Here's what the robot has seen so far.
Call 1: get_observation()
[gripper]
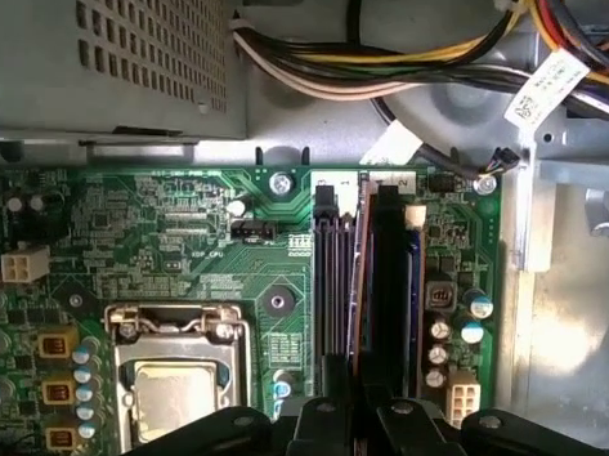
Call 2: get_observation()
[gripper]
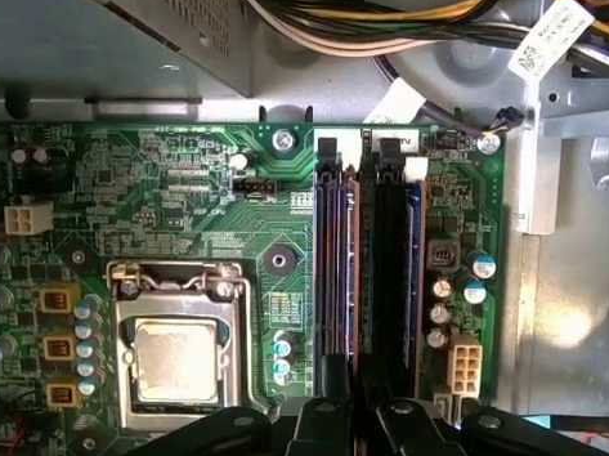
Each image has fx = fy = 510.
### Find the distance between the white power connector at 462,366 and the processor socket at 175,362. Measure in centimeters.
10.5 centimeters

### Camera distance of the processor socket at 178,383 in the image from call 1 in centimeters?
19.0 centimeters

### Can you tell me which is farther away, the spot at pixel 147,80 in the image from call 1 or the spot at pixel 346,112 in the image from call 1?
the spot at pixel 346,112 in the image from call 1

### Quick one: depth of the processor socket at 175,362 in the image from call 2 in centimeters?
19.1 centimeters

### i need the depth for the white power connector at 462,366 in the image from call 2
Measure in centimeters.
18.0 centimeters

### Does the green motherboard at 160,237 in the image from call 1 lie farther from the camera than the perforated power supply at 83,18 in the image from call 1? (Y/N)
Y

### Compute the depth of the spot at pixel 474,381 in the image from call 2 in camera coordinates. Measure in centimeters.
18.1 centimeters

